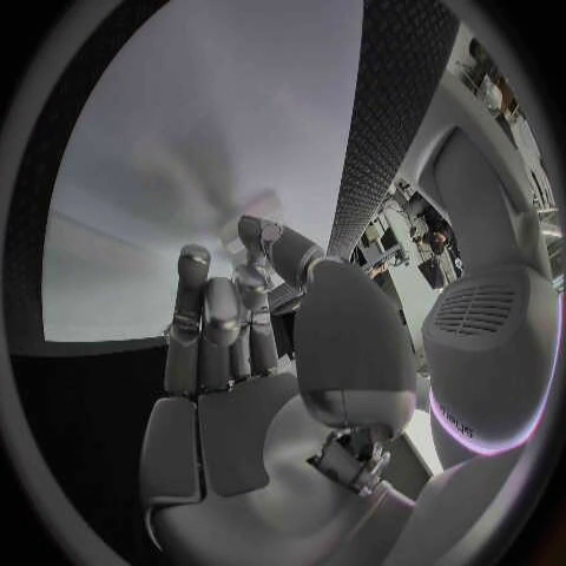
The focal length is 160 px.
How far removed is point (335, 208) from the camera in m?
0.181

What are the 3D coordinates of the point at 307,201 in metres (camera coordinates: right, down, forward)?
(0.027, -0.063, 0.144)

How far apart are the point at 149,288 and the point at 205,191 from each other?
0.116 m

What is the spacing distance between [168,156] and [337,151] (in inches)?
4.55

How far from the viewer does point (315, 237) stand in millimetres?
231

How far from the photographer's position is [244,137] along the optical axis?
0.070m

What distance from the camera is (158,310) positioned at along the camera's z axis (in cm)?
18.5

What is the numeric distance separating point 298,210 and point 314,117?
8.0 cm

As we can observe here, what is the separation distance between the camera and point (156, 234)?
0.091m

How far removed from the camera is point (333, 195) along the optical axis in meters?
0.154

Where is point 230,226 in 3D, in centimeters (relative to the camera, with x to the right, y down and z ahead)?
(-3.9, -3.6, 12.2)

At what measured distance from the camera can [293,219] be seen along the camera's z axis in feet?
0.527

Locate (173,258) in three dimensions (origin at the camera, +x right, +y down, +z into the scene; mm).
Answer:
(-94, -17, 123)

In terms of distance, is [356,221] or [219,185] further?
[356,221]

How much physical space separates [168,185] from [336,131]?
0.364ft

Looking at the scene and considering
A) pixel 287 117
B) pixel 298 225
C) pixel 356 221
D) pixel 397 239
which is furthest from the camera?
pixel 397 239

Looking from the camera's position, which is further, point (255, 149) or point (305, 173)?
point (305, 173)

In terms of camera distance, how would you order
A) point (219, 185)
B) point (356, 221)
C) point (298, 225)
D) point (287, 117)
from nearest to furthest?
1. point (287, 117)
2. point (219, 185)
3. point (298, 225)
4. point (356, 221)

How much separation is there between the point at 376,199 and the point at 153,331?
442 millimetres

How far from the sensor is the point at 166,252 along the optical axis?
0.112 metres

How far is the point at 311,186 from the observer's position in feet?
0.421

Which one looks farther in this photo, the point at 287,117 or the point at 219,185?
the point at 219,185

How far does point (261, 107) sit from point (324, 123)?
4.4 centimetres
